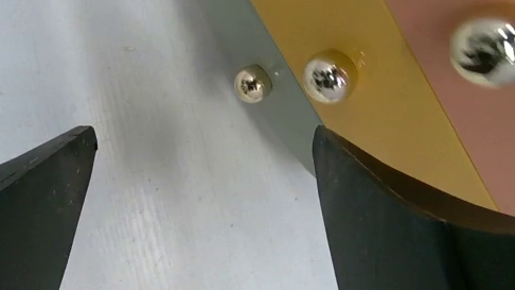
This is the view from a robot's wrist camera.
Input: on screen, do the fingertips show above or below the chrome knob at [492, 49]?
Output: below
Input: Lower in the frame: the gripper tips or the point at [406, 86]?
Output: the gripper tips
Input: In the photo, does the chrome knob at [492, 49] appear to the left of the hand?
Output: nope
